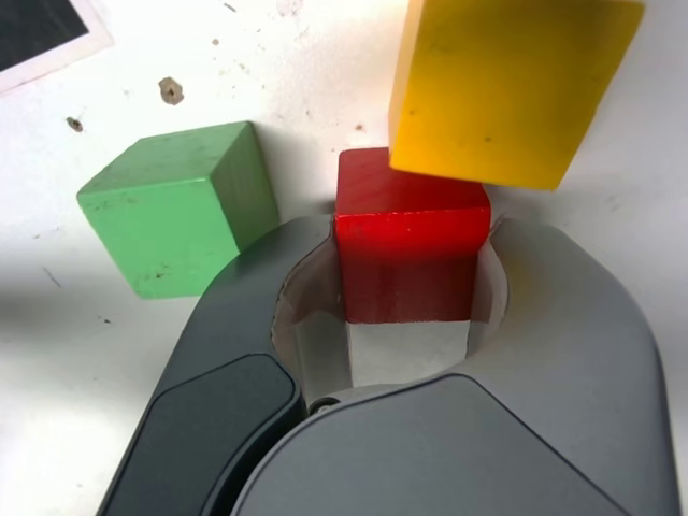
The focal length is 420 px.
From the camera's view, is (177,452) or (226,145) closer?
(177,452)

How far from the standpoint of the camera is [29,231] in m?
0.17

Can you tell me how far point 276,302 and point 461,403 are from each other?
0.04 m

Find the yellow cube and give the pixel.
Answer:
(514, 88)

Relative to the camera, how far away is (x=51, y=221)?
0.553 ft

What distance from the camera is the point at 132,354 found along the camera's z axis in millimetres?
218

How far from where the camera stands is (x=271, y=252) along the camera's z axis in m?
0.10

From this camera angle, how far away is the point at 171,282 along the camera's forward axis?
0.12 meters

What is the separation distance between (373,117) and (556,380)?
0.10m

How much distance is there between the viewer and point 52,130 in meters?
0.14

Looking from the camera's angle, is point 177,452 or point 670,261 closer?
point 177,452

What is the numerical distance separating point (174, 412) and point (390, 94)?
4.10 inches

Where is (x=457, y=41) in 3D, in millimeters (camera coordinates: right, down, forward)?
(23, -42, 81)

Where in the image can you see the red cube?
[412,241]

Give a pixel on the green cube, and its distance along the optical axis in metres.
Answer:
[177,206], 0.110 metres

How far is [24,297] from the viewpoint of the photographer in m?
0.20

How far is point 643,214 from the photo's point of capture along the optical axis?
5.69 inches

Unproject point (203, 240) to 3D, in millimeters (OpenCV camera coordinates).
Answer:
(-38, -5, 115)

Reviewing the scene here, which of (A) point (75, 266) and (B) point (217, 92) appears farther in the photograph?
(A) point (75, 266)

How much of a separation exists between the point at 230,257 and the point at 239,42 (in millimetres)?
63
